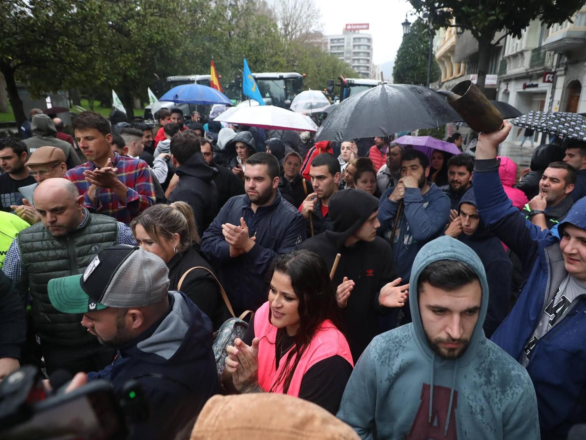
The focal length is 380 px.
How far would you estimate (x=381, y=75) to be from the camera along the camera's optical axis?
5378 millimetres

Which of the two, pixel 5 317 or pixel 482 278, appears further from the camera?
pixel 5 317

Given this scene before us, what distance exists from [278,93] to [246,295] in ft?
63.7

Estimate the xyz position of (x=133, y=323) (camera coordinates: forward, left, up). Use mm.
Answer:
(1850, 717, -471)

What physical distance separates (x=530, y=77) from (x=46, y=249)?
25.3 meters

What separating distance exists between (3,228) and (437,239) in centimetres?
317

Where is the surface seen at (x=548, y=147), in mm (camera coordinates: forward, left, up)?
(4657, -3300, 935)

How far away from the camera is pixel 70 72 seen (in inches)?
479

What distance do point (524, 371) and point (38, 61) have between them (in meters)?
14.1

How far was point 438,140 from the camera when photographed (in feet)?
16.4

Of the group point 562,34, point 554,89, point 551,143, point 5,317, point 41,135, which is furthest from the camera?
point 554,89

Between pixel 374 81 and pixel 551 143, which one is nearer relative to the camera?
pixel 551 143

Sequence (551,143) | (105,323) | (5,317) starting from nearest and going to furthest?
(105,323) < (5,317) < (551,143)

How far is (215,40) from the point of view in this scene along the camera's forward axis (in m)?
23.8

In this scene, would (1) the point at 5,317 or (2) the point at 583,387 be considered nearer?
(2) the point at 583,387

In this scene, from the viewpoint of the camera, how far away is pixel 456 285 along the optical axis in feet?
4.81

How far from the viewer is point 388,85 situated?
3.62 m

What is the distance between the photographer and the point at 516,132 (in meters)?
17.0

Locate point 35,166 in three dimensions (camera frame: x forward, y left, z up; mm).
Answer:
(3950, 2465, 523)

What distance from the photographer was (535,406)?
4.72 ft

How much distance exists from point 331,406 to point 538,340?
1.02m

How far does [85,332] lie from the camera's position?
2762mm

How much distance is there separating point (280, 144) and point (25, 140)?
3.97 m
